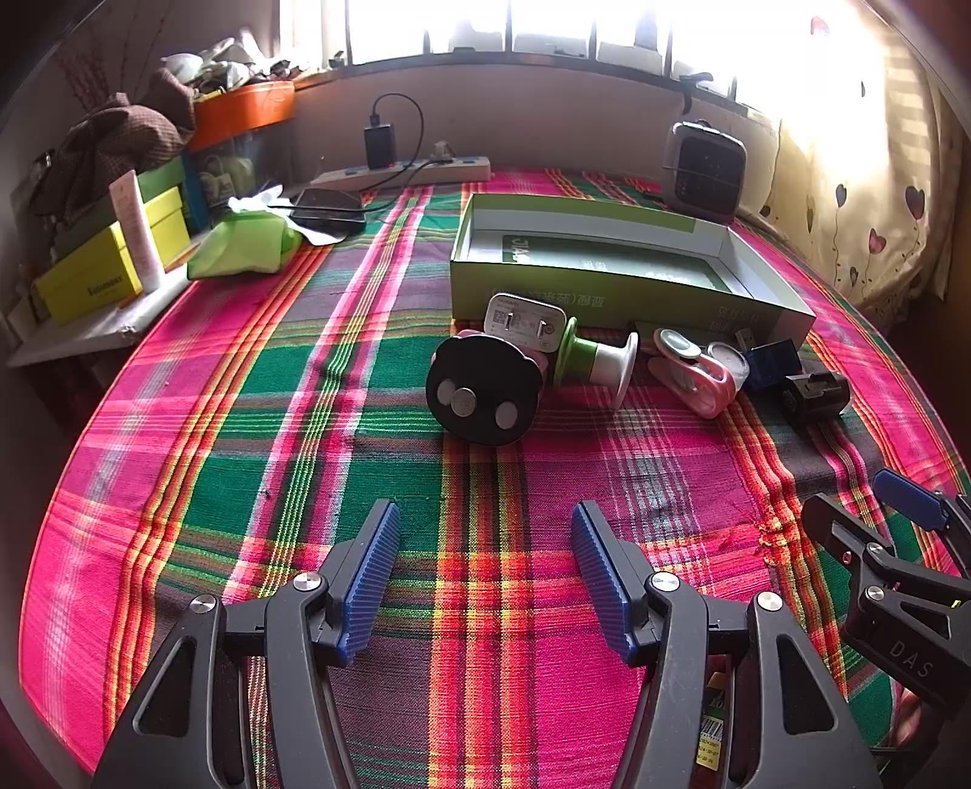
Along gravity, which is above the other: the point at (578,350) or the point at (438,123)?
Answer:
point at (438,123)
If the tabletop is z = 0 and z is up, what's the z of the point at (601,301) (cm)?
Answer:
1.9
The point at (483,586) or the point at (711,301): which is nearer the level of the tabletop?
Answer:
point at (483,586)
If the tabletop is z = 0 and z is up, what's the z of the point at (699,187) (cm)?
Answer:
4.3
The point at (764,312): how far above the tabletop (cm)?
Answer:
2.8
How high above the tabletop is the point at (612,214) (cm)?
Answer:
2.7
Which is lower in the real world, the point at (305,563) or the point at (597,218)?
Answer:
point at (305,563)
